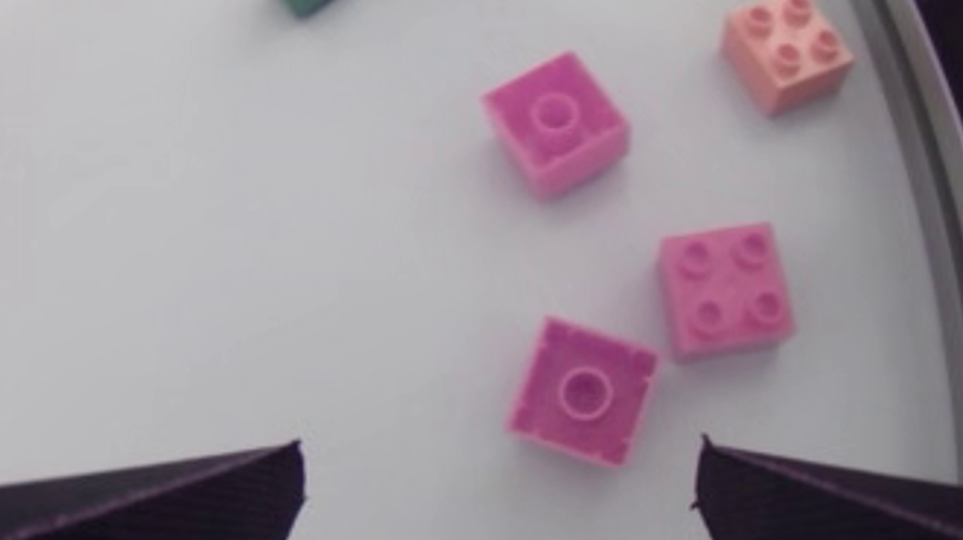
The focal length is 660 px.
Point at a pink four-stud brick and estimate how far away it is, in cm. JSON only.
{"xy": [722, 275], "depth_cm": 16.7}
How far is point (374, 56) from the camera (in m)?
0.226
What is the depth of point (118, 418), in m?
0.203
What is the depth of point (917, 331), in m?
0.173
